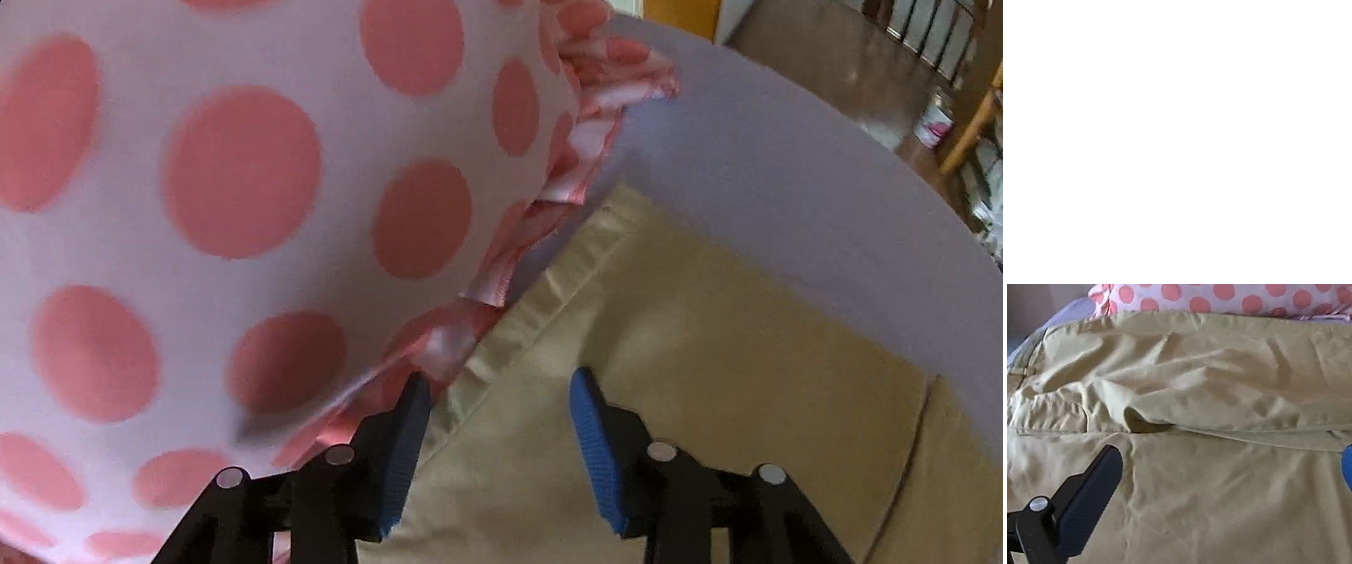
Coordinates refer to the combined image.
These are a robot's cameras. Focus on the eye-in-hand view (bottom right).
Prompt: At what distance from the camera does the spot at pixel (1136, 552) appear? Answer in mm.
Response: 163

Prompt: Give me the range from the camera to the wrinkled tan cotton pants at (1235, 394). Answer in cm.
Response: 20.9

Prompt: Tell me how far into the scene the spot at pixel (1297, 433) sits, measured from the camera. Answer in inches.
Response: 7.9

